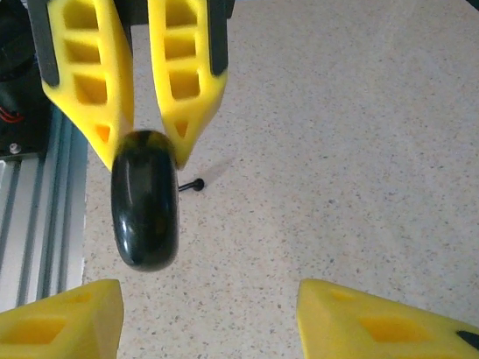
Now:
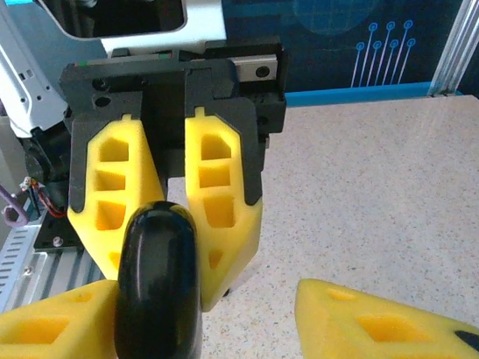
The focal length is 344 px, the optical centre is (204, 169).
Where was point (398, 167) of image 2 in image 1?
[369, 58]
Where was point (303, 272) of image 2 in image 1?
[277, 163]
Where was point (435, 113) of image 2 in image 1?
[407, 2]
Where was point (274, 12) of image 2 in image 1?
out of view
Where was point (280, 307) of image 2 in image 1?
[255, 197]
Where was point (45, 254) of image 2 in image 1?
[2, 162]
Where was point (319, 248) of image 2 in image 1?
[291, 139]
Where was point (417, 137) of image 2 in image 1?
[388, 28]
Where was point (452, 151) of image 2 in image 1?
[421, 40]
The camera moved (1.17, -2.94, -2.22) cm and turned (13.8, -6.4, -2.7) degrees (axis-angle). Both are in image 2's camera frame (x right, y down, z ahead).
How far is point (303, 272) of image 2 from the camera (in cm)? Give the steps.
In image 1: (277, 163)
Lens distortion: small
Corrected for the turn = (277, 163) rotated by (-13.8, 6.4, 2.7) degrees = (319, 253)
Parallax in y = 253 - 272 = -19 px
Pixels from centre = 253 - 169 = 84 px
Depth = (focal length * move down - pixels from centre * move ahead) / parallax = (344 * (-2.94) - 84 * (-2.22)) / (-19) = (-1011.36 - (-186.48)) / (-19) = -824.88 / (-19) = 43.4 cm
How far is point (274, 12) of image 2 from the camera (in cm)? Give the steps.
In image 1: out of view, so can't triangulate
Estimated depth ≈ 68.7 cm
